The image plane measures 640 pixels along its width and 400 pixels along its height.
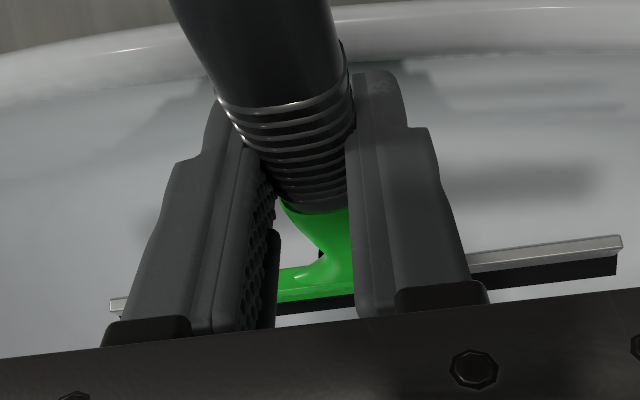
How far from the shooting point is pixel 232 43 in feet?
0.28

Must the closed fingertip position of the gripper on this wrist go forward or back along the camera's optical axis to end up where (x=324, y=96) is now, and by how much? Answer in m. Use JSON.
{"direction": "back", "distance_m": 0.050}

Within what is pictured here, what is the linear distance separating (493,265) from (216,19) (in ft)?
0.64

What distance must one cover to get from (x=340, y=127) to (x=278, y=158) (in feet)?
0.05

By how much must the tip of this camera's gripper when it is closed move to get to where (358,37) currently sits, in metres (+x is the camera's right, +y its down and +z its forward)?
(0.013, -0.027, 0.011)

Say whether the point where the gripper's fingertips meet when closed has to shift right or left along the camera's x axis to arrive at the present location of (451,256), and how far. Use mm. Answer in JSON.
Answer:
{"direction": "right", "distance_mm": 21}

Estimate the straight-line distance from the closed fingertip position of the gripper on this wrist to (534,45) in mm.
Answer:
67

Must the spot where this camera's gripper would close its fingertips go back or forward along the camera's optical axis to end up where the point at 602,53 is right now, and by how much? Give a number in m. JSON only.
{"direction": "forward", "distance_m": 0.023}

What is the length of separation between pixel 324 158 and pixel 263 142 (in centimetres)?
1.5

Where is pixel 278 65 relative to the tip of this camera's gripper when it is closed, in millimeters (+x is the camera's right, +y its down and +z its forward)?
(-4, -3, -61)

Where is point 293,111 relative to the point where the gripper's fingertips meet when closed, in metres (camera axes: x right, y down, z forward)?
(-0.003, 0.003, -0.049)

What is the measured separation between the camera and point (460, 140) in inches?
11.31

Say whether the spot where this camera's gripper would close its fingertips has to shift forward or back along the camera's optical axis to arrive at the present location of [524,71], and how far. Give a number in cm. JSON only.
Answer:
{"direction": "forward", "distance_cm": 6.1}

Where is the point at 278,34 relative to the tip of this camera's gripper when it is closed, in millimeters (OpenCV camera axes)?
(-4, -6, -68)

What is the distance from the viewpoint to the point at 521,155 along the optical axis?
0.29m

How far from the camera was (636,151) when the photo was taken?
0.28m

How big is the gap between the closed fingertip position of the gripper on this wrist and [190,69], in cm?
4.4

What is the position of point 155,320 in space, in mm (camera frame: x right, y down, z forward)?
(-23, 17, 85)

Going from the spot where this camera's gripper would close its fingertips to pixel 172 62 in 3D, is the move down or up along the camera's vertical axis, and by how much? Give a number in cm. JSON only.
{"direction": "up", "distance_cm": 2.1}

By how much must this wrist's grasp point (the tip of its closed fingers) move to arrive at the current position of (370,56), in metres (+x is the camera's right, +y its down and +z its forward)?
(0.016, -0.022, 0.015)
